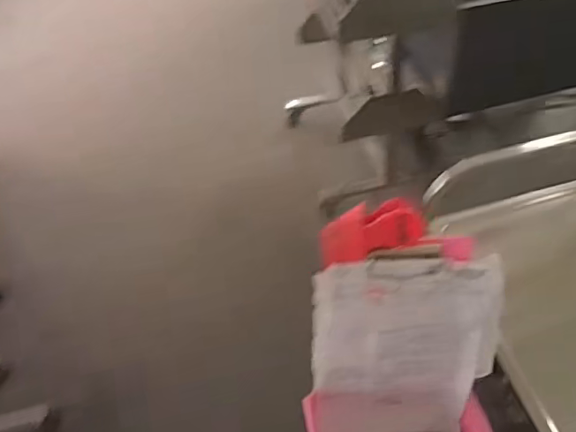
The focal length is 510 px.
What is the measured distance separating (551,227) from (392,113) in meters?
0.94

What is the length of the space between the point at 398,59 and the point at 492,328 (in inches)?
59.19

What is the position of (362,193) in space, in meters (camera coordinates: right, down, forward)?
(0.312, -0.086, 2.061)

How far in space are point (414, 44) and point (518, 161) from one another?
724 millimetres

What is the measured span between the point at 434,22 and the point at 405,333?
1.58 m

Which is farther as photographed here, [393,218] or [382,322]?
[382,322]

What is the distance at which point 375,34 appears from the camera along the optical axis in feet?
5.75

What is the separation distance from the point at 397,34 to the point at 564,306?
1.08 meters

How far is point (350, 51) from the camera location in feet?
7.94

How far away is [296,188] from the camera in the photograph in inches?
109.79

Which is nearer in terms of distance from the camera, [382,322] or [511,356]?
[382,322]

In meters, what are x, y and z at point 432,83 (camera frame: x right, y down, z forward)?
(0.570, -0.511, 1.979)

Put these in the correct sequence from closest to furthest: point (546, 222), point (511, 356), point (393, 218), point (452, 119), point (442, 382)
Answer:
point (393, 218), point (442, 382), point (511, 356), point (546, 222), point (452, 119)

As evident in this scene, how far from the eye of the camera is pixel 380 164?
2162 mm

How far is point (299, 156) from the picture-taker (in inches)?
104.86

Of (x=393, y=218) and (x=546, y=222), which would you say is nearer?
(x=393, y=218)

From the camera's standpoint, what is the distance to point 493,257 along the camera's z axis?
0.43 metres

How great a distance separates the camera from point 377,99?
1.96 metres

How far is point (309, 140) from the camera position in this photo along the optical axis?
2.62m

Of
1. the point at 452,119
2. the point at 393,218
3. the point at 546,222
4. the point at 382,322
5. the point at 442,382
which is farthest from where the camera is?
the point at 452,119

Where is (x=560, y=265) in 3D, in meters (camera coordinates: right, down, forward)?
(0.709, 0.126, 1.242)

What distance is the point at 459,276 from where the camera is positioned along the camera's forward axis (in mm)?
412

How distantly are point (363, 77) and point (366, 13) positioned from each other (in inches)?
22.92
